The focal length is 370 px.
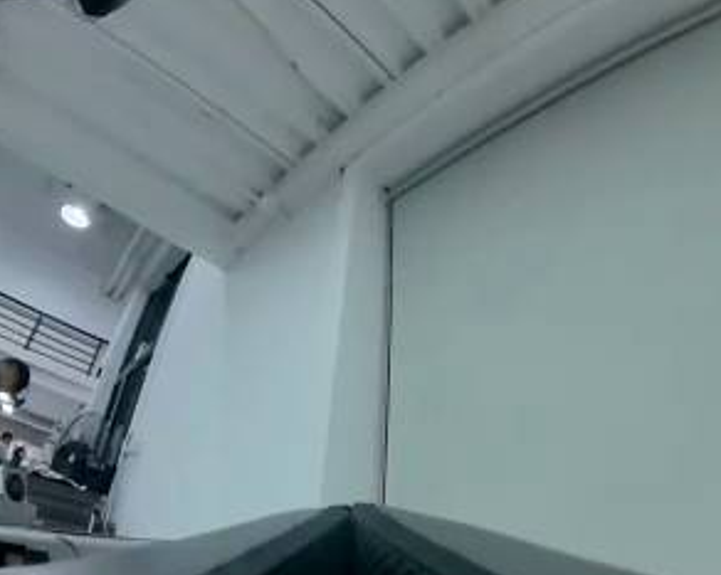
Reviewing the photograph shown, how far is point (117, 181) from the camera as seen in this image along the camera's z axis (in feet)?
6.492

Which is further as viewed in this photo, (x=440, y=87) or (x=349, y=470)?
(x=440, y=87)

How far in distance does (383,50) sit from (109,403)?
6.014 meters

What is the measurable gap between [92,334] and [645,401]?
7.546 meters

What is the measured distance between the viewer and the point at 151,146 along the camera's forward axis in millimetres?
2002

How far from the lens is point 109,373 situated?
5299 mm

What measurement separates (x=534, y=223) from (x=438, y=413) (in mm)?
661

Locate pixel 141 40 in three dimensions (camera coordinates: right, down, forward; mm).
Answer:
(-1053, -1233, 1510)

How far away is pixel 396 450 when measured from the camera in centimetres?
106.3

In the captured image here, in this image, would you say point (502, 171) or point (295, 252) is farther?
point (295, 252)

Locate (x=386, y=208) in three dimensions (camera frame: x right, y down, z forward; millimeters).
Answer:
(122, -372, 1736)

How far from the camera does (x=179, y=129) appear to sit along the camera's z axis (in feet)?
6.321

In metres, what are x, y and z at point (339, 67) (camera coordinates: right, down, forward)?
(-0.096, -1.048, 1.655)

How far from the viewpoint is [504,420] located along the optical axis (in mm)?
877

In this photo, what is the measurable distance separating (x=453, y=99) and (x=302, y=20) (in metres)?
0.760

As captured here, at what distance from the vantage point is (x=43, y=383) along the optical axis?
16.394 feet

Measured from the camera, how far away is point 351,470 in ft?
3.247

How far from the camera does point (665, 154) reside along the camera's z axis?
2.867 ft

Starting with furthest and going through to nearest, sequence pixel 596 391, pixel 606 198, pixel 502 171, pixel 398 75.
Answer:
pixel 398 75 > pixel 502 171 > pixel 606 198 > pixel 596 391

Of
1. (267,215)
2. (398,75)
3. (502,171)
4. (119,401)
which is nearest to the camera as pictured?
(502,171)

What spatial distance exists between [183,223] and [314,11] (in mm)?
1450

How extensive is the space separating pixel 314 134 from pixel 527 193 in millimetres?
1219
